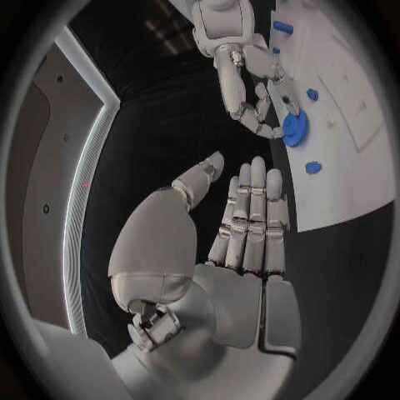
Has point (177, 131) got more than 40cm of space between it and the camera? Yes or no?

yes

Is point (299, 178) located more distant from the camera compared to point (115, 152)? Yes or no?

no

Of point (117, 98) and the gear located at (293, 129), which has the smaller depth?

Weighing point (117, 98) against the gear located at (293, 129) for camera distance, the nearer is the gear located at (293, 129).

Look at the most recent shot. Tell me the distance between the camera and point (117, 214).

Along the camera's viewing axis, point (117, 214) is 76.9cm out.

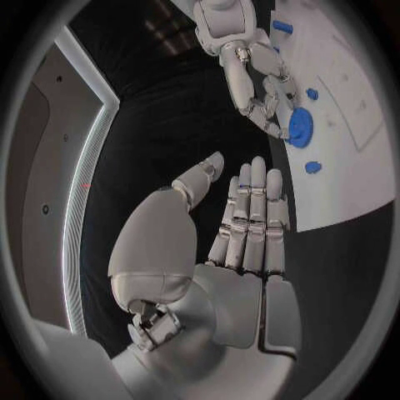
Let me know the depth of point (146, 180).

Point (146, 180) is at a depth of 76.7cm.

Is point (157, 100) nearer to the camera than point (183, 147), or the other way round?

Between point (157, 100) and point (183, 147), the nearer to the camera turns out to be point (183, 147).

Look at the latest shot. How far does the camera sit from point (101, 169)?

As far as I can tell, point (101, 169) is 93.2cm from the camera.

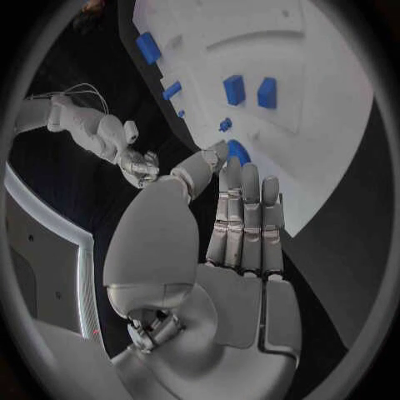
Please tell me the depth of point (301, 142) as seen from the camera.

Point (301, 142) lies at roughly 8.4cm from the camera.

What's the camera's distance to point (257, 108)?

Relative to the camera, point (257, 108) sits at a depth of 9.8cm.

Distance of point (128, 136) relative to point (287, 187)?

As the crow flies, point (287, 187) to point (128, 136) is 38.7cm.

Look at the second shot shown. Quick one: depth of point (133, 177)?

The estimated depth of point (133, 177) from the camera is 80.3cm.

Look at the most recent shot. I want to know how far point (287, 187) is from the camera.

Point (287, 187) lies at roughly 14.4cm from the camera.

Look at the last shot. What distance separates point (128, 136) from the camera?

The estimated depth of point (128, 136) from the camera is 26.8cm.

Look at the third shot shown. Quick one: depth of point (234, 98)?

The estimated depth of point (234, 98) from the camera is 9.2cm.

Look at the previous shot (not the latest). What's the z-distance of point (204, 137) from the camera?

Looking through the camera, point (204, 137) is about 73.2cm away.

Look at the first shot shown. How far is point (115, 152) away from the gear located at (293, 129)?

A straight line from point (115, 152) to the gear located at (293, 129) would be 138.7cm long.

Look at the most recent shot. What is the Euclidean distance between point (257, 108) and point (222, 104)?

In the real scene, point (257, 108) and point (222, 104) are separated by 6.7cm, point to point.

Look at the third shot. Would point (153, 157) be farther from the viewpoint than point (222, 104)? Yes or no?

yes

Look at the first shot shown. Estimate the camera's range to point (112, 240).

Measured from the camera, point (112, 240) is 73.1cm away.

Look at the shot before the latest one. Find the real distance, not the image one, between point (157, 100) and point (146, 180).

Measured in 3D, the distance from point (157, 100) to point (146, 180) is 77.8cm.

